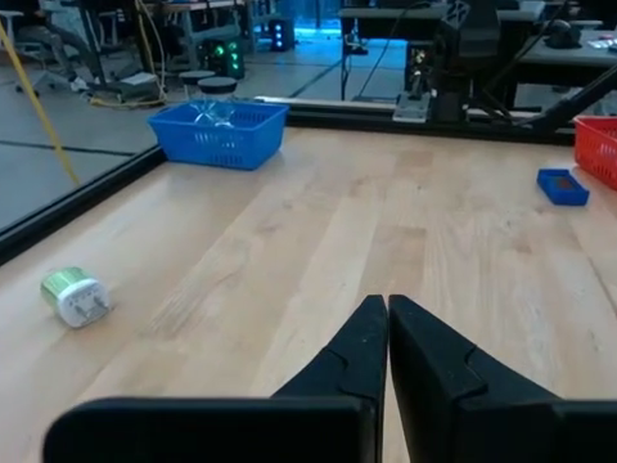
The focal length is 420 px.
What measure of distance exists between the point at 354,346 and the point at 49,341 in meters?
0.29

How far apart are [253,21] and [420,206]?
5323 millimetres

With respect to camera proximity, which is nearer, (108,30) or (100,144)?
(100,144)

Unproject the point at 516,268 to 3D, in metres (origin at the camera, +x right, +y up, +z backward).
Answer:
(0.173, -0.031, -0.332)

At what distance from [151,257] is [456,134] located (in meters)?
0.46

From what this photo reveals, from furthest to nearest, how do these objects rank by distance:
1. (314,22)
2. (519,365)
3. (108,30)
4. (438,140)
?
(314,22) > (108,30) > (438,140) > (519,365)

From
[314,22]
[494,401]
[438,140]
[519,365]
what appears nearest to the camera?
[494,401]

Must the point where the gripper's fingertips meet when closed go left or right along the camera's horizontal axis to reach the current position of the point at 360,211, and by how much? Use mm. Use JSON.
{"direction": "right", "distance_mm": 35}

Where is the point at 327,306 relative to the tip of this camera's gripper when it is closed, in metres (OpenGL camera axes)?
(-0.005, -0.035, -0.197)

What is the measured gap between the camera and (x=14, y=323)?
0.31m

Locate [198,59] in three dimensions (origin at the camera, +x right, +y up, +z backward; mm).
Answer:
(-1113, 1751, -4361)

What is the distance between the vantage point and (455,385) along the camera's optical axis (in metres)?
0.06

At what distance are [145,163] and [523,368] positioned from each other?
475 mm

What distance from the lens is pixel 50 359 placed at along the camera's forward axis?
0.28 metres

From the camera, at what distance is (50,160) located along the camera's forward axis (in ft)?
9.53

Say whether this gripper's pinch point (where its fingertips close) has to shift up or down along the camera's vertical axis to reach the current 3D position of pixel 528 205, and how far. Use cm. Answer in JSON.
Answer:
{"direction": "up", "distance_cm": 4.8}

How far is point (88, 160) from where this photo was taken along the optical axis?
2898 mm

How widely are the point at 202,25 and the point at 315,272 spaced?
15.814 ft

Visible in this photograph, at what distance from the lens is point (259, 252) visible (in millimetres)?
371

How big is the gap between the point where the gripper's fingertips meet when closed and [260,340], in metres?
0.19

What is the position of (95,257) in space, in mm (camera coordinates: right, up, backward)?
(-184, -23, -377)

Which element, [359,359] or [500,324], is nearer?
[359,359]

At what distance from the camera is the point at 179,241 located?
0.39 meters

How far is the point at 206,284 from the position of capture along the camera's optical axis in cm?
33.6

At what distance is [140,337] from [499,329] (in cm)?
24.4

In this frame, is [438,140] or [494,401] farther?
[438,140]

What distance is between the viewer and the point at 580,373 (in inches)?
9.39
